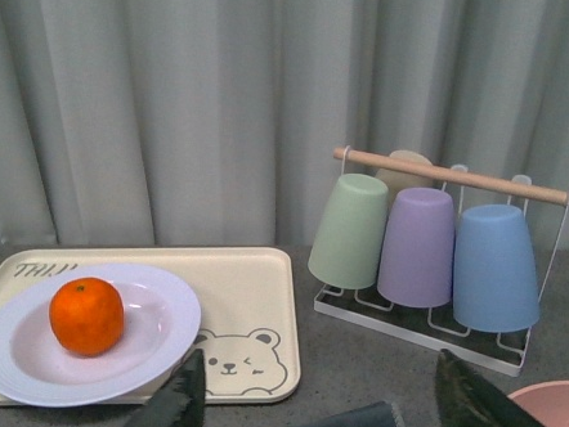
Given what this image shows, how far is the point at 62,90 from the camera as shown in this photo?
617 millimetres

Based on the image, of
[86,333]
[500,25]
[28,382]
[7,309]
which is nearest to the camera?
[28,382]

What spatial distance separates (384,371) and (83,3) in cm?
51.7

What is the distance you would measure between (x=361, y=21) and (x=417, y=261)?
0.996ft

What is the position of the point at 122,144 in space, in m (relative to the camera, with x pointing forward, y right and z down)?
(0.661, -0.208, -0.088)

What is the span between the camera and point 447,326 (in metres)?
0.567

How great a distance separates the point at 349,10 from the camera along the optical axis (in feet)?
2.013

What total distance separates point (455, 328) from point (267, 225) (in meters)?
0.304

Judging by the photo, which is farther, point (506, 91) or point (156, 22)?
point (506, 91)

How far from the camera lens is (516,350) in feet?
1.750

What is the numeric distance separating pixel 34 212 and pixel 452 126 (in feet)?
1.952

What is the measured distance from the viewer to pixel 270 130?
0.688 m

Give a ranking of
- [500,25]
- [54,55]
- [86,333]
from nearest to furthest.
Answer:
[86,333]
[54,55]
[500,25]

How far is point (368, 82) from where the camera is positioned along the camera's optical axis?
0.686 meters

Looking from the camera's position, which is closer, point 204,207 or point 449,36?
point 449,36

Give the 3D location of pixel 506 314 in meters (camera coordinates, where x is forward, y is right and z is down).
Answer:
(0.476, 0.206, 0.094)

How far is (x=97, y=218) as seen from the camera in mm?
708

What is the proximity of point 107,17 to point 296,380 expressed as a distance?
45.3 cm

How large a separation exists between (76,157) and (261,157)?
24.2 centimetres

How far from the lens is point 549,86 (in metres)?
0.697

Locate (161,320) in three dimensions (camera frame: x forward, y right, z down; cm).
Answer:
(56.9, -13.9, 12.2)

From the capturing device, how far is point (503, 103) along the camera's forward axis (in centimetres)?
67.1
